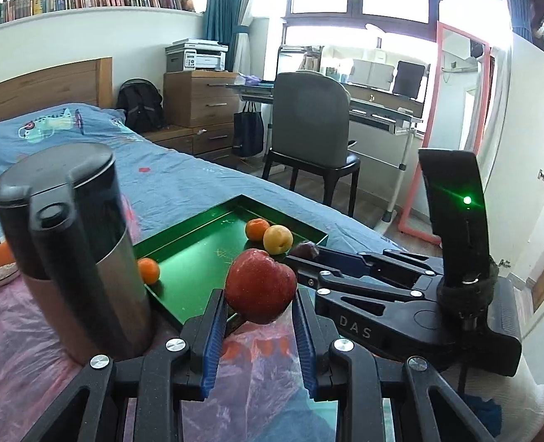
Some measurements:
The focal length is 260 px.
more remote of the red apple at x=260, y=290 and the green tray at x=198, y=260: green tray
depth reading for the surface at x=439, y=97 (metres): 1.17
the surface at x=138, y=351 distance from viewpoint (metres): 0.24
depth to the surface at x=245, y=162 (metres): 2.27
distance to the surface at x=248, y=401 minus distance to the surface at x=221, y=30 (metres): -1.51
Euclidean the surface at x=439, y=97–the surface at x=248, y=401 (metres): 1.70
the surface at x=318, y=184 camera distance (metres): 2.11
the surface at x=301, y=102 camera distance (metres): 1.12
